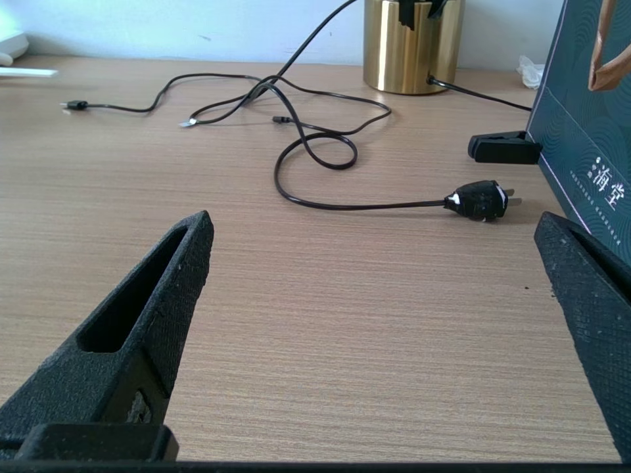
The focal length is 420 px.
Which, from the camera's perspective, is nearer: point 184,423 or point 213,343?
point 184,423

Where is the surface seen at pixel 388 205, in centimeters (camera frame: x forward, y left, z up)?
(31.7, -5.4, 2.3)

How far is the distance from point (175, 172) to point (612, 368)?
0.352 m

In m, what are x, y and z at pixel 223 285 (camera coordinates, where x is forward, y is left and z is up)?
(0.263, 0.056, -0.030)

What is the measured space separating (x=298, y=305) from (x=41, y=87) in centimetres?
49.3

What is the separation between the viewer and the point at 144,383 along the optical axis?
7.8 centimetres

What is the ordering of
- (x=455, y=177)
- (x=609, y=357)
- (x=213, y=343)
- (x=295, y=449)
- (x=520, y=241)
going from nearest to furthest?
(x=609, y=357), (x=295, y=449), (x=213, y=343), (x=520, y=241), (x=455, y=177)

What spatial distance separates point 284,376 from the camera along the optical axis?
211mm

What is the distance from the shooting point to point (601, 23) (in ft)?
0.684

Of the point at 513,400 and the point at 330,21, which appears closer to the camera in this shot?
the point at 513,400

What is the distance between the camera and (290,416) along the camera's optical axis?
0.194 metres

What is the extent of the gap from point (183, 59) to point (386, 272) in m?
0.509

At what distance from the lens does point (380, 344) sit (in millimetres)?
223

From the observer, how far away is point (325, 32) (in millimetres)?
572

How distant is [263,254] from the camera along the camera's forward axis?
284 millimetres

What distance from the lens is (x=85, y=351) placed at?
7.5cm

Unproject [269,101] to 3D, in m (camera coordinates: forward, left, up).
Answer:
(0.494, 0.054, 0.156)

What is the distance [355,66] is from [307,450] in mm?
523

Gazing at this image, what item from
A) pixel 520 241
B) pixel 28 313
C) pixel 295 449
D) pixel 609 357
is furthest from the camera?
pixel 520 241

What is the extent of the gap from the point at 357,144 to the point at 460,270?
7.32 inches

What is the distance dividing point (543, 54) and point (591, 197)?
361mm

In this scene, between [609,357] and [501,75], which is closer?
[609,357]

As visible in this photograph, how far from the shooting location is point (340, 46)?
580 millimetres
